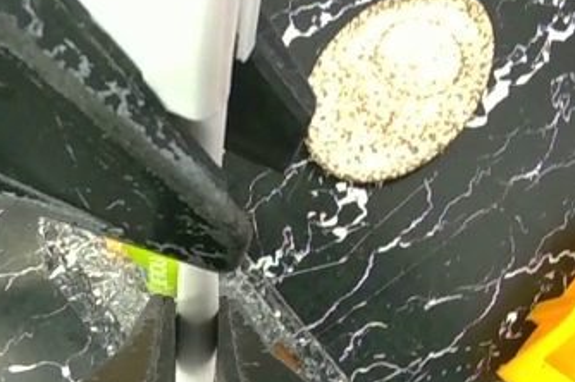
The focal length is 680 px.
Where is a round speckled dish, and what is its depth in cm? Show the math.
Location: (401, 76)
Edge pixels: (318, 163), (479, 2)
Apparent size = sqrt((479 - 318)**2 + (163 - 2)**2) = 228 px
True size ~ 17.6 cm
Depth = focal length * true size / apparent size = 680 * 17.6 / 228 = 52.5 cm
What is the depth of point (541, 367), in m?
0.41
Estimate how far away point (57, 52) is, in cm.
6.2
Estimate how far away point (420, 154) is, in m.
0.49
